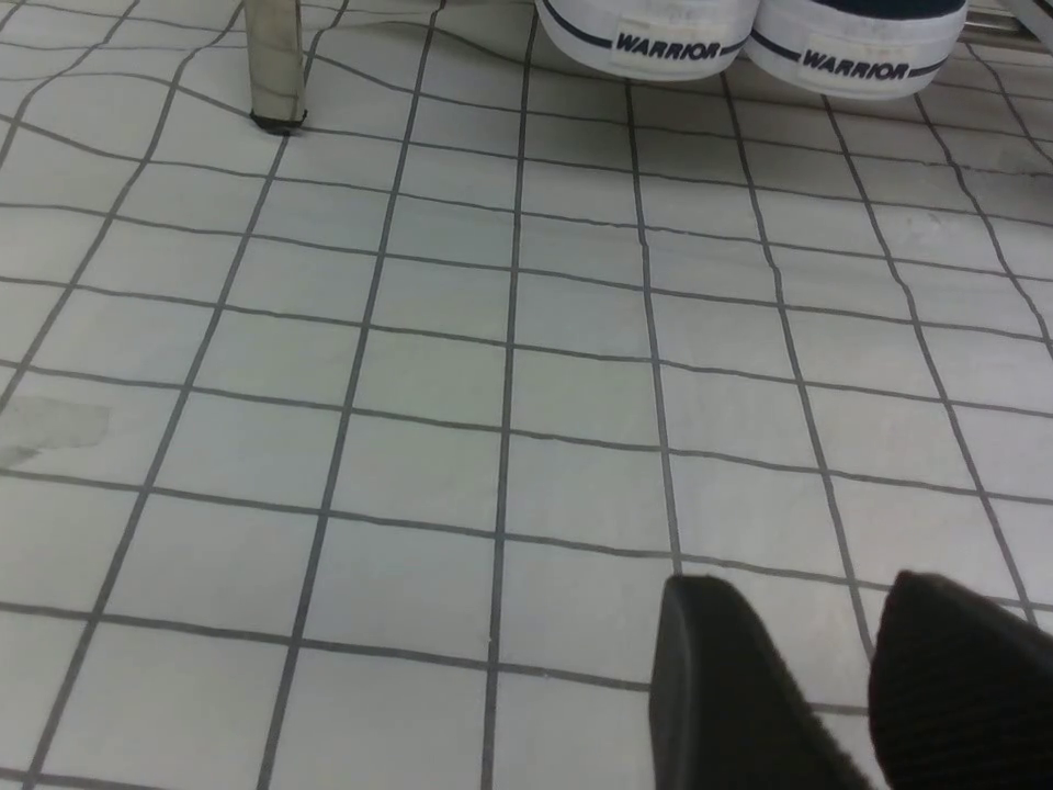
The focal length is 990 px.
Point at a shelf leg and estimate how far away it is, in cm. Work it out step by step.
Position in the image: (275, 59)
Opposite edges: (249, 68), (304, 65)
Apparent size = sqrt((304 - 249)**2 + (68 - 65)**2) = 55 px
True size ~ 2.1 cm
Depth = focal length * true size / apparent size = 990 * 2.1 / 55 = 37.8 cm
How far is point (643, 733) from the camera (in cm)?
22.9
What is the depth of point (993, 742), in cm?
9.4
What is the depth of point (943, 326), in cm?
34.7
